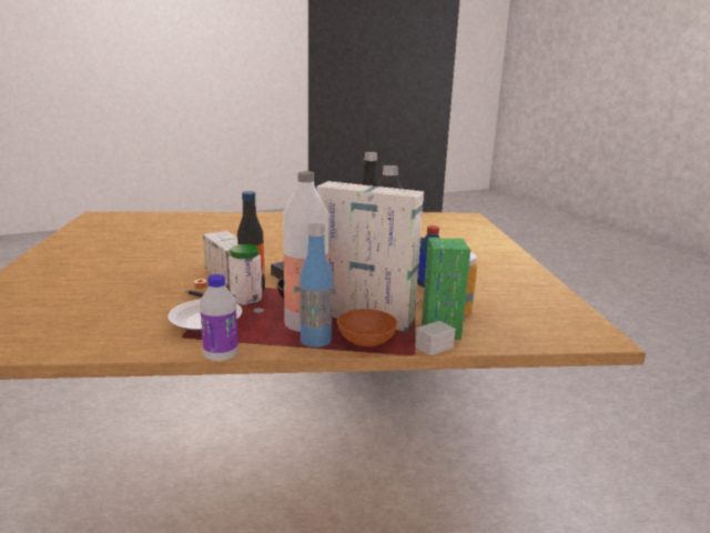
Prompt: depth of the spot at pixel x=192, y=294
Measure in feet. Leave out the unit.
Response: 4.1

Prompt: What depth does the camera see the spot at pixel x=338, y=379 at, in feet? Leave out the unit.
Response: 7.2

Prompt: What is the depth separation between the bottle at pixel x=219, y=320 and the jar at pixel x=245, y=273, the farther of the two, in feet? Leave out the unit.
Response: 0.7

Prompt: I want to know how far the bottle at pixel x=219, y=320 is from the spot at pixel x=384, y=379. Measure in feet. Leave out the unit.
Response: 4.4

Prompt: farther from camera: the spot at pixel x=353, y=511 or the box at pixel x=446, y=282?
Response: spot at pixel x=353, y=511

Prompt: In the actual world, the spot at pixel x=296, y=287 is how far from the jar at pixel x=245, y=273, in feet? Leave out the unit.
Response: 0.5

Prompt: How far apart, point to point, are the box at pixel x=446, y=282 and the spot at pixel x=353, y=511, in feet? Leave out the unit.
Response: 2.8

